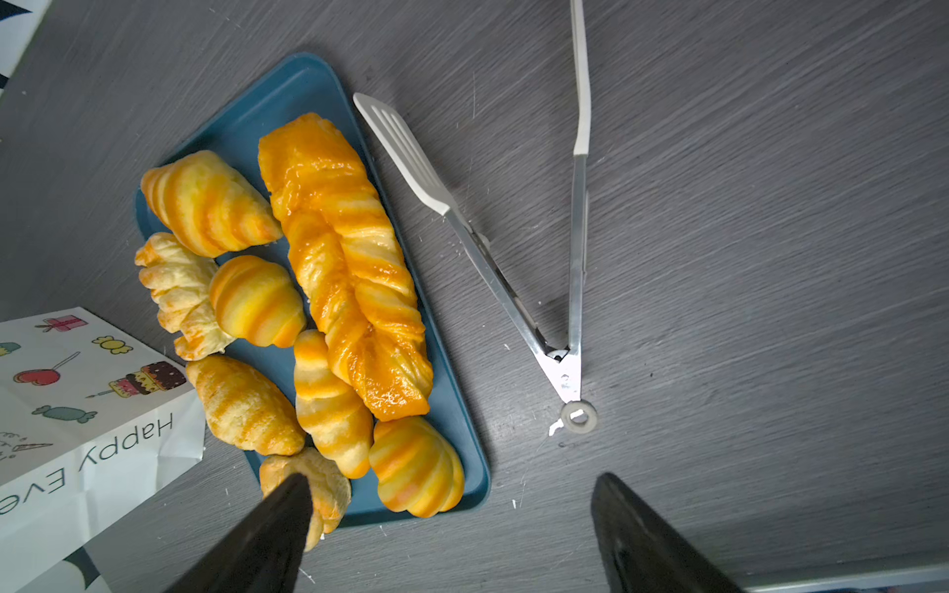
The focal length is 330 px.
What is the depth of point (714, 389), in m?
0.229
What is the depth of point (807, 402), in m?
0.215
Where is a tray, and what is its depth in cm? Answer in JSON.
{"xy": [301, 87], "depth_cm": 26.9}
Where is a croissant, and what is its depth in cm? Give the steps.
Position in the image: (205, 202)
Edge pixels: (177, 237), (242, 177)
Size in pixels = sqrt((242 - 177)^2 + (237 - 177)^2) = 88 px
True size ≈ 7.1 cm
Distance from the camera = focal length * true size / size in pixels = 330 * 7.1 / 88 = 26.6 cm
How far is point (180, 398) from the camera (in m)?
0.359
